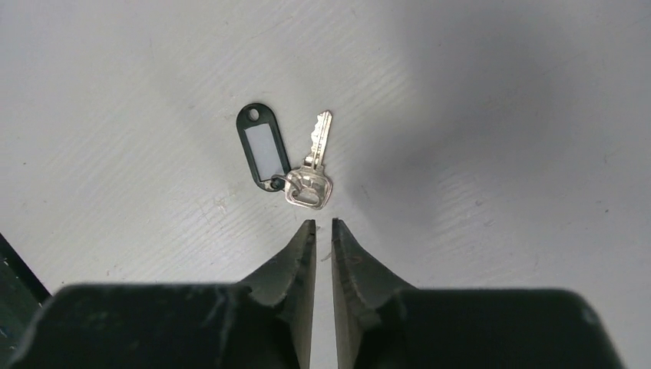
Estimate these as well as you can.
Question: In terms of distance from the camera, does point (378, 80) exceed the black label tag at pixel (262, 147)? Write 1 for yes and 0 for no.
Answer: 0

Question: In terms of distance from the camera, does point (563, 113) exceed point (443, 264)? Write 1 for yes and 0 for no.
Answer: 0

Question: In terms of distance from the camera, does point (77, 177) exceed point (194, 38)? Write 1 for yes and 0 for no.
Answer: 1

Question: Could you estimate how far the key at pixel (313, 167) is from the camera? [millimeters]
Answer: 179 mm

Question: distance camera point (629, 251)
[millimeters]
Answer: 152 mm

